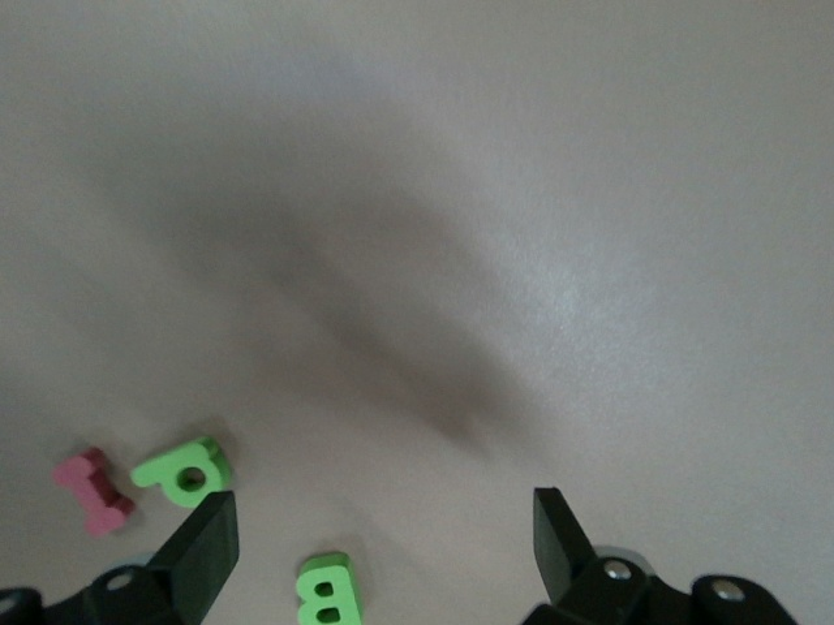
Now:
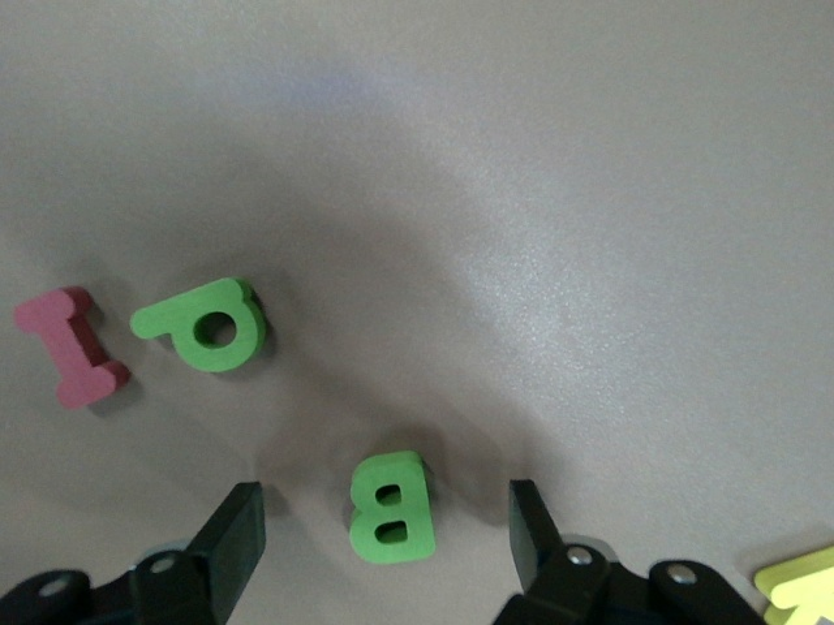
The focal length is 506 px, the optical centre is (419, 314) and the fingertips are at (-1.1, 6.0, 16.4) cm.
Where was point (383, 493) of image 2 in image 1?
[320, 587]
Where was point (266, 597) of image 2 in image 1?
out of view
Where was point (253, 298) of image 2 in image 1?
[219, 453]
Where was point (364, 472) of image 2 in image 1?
[305, 571]
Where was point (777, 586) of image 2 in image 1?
out of view
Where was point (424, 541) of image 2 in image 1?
[353, 620]
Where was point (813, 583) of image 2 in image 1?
out of view
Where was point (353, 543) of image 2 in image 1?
[301, 622]
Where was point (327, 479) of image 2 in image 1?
[279, 576]
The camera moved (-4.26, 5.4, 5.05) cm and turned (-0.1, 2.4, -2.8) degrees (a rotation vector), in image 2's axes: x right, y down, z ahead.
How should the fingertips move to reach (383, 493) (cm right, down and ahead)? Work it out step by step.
Match in image 1: (320, 587)
Lens distortion: small
Without the rotation = (320, 587) rotated by (0.1, -2.4, 2.8) degrees = (285, 583)
Shift in x = 285 - 383 = -98 px
Pixels from centre = 285 - 419 = -134 px
Depth = (focal length * move right - pixels from centre * move ahead) / shift = (506 * (-4.26) - (-134) * 5.05) / (-98) = (-2155.56 - (-676.7)) / (-98) = -1478.86 / (-98) = 15.1 cm
Right of the camera = (x - centre x) * depth / focal length = (383 - 419) * 15.1 / 506 = -1.1 cm
Down from the camera = (y - centre y) * depth / focal length = (493 - 314) * 15.1 / 506 = 5.3 cm
From the fingertips = (right, down, depth) - fingertips = (-1.1, 5.3, 15.1) - (-1.1, 6.0, 16.4) = (0.0, -0.7, -1.3) cm
Between the fingers? yes
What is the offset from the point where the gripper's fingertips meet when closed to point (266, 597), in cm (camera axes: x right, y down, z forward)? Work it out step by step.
Match in image 1: out of view, so can't triangulate
Depth by eye: about 15.7 cm
Right of the camera = (x - centre x) * depth / focal length = (266 - 419) * 15.7 / 506 = -4.7 cm
Down from the camera = (y - centre y) * depth / focal length = (597 - 314) * 15.7 / 506 = 8.8 cm
From the fingertips = (right, down, depth) - fingertips = (-4.7, 8.8, 15.7) - (-1.1, 6.0, 16.4) = (-3.6, 2.8, -0.7) cm
Between the fingers? no
